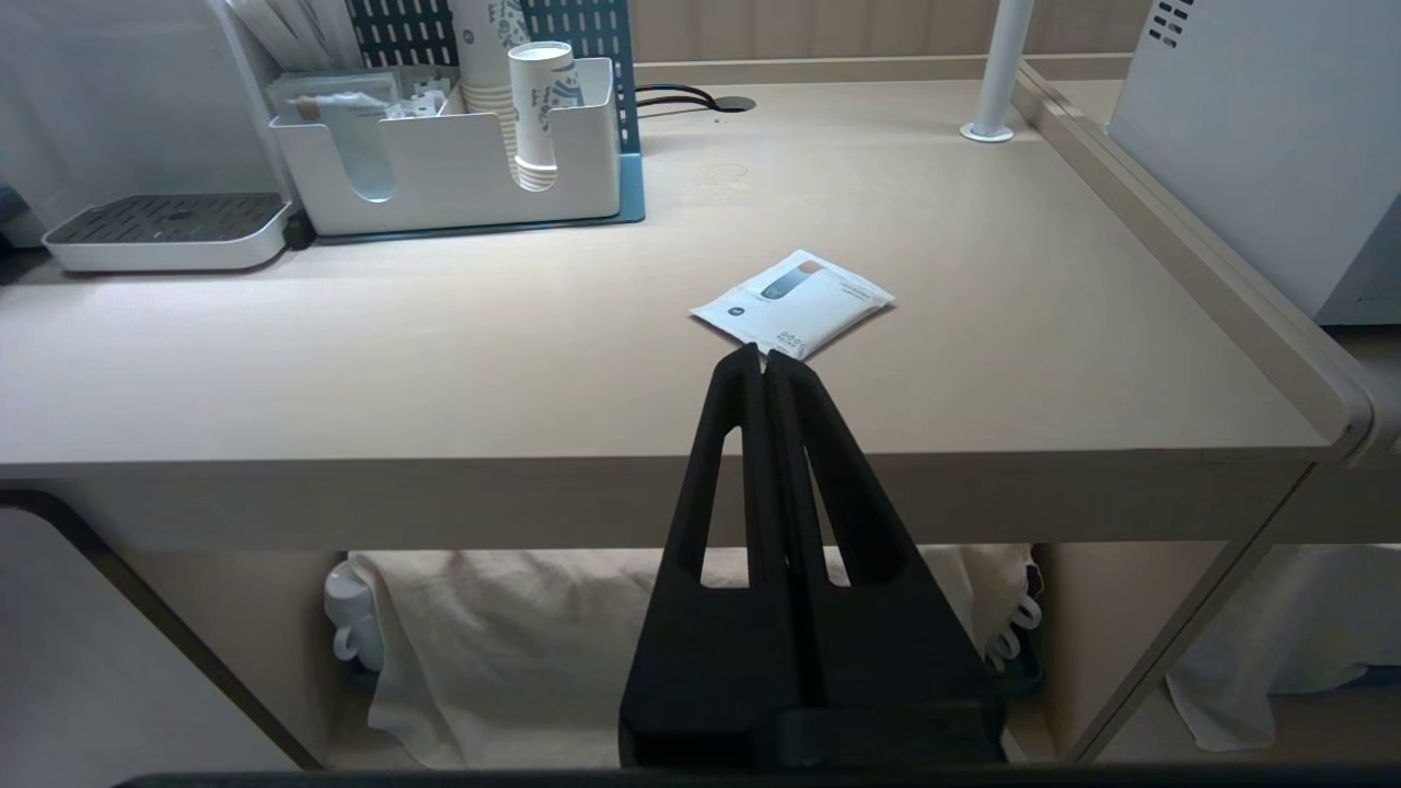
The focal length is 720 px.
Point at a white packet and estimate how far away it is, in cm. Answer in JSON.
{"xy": [805, 299], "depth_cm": 53.7}
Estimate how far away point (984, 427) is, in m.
0.439
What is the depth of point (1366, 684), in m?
0.805
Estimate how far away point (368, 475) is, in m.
0.447
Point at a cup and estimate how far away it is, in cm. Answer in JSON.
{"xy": [547, 89], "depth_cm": 58.1}
